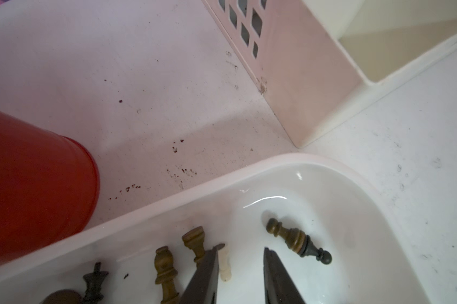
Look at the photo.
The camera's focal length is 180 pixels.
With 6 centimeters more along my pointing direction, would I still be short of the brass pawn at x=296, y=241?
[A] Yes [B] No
[B]
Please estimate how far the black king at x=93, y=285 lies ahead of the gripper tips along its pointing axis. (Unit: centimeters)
1.0 centimeters
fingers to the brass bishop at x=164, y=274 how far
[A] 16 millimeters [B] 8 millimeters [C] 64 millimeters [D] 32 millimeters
[C]
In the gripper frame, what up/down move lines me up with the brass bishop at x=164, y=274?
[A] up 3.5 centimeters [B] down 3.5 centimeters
[B]
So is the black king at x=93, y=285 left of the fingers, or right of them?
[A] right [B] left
[B]
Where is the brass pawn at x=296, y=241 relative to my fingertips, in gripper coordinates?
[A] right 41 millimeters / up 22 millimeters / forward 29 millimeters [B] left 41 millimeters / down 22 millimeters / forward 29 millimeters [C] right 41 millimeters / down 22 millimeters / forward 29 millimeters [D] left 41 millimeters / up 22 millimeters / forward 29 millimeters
[C]
